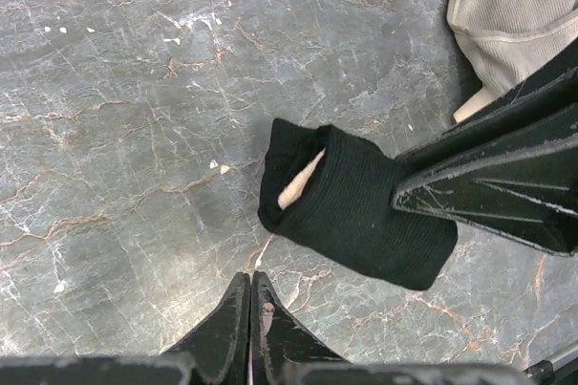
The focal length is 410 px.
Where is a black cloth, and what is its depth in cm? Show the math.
Pixel: (395, 244)
Edges: (265, 161), (453, 247)
Apparent size = sqrt((453 - 265)^2 + (247 - 161)^2) = 207 px
True size ≈ 10.2 cm
Depth = focal length * true size / apparent size = 410 * 10.2 / 207 = 20.2 cm
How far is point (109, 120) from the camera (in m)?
0.220
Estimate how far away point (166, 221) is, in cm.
23.0
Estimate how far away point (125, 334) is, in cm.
21.7
